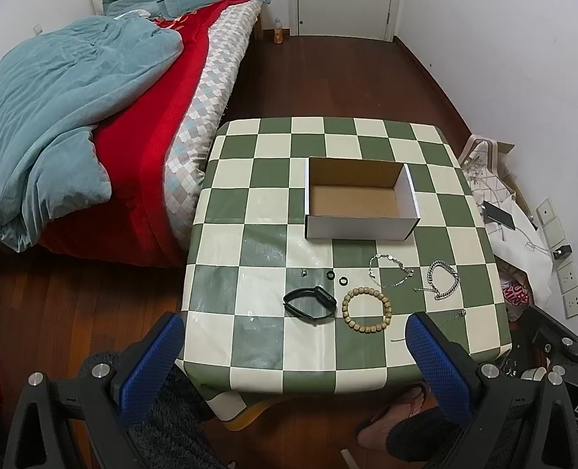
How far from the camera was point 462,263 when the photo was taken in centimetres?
41.1

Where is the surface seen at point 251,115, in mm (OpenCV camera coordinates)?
(-194, -614, 1296)

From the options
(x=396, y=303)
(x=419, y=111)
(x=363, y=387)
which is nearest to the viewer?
(x=363, y=387)

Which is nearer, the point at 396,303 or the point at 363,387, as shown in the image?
the point at 363,387

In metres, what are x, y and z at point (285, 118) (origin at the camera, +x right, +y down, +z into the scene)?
(-0.009, -0.275, 0.603)

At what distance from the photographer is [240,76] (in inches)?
59.89

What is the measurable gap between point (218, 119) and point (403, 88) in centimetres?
136.7

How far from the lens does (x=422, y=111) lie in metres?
1.327

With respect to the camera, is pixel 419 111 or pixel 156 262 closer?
pixel 156 262

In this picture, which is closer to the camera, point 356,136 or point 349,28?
point 356,136

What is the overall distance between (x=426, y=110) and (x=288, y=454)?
176.7 cm

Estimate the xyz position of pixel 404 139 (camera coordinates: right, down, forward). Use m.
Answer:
(0.269, -0.222, 0.563)

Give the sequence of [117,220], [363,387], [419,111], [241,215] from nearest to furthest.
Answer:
[363,387] < [241,215] < [117,220] < [419,111]

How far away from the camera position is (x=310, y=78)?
1485mm

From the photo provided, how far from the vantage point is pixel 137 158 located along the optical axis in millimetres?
489

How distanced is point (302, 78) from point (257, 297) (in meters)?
1.523

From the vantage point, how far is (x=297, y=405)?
2.199 feet

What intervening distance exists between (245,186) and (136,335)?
676 millimetres

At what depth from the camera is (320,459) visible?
582mm

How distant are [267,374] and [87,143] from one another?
0.572 meters

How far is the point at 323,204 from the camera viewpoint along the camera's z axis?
1.559 feet

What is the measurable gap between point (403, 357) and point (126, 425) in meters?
0.384

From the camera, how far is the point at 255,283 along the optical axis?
0.411m
